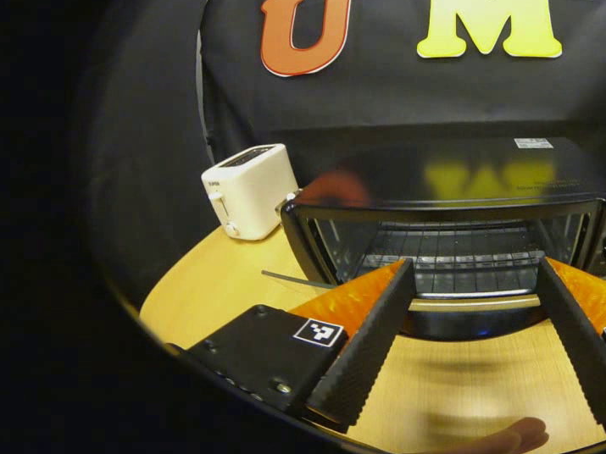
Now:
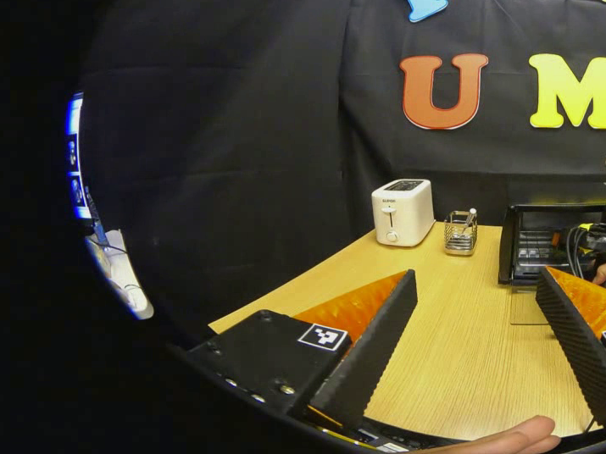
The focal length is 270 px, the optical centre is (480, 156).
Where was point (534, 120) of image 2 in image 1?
[423, 48]
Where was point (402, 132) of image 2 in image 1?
[260, 86]
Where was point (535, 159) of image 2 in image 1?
[427, 103]
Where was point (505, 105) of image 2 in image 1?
[384, 34]
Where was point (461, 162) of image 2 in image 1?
[328, 114]
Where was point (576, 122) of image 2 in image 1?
[486, 48]
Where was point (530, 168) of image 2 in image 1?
[416, 117]
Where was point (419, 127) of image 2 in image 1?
[278, 76]
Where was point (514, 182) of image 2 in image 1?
[397, 139]
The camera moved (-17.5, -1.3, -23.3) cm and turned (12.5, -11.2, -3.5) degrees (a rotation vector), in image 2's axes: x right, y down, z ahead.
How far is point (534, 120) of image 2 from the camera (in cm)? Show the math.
Same point in image 1: (423, 48)
Lens distortion: too large to triangulate
Estimated depth ≈ 83.5 cm
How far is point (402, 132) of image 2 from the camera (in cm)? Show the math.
Same point in image 1: (260, 86)
Lens distortion: too large to triangulate
Estimated depth ≈ 86.5 cm
